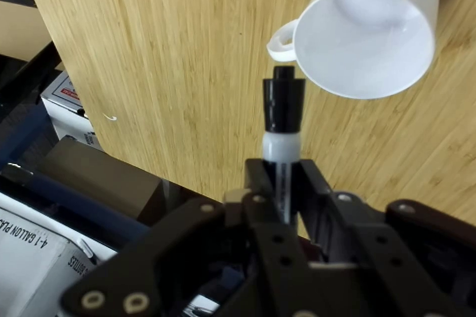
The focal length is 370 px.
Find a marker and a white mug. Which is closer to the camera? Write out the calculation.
Marker: pixel (284, 88), depth ≈ 15.0 cm
White mug: pixel (334, 40), depth ≈ 21.8 cm
Compare the depths: 15.0 < 21.8
Closer: marker
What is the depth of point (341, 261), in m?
0.11
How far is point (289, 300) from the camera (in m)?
0.07
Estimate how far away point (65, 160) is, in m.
0.84
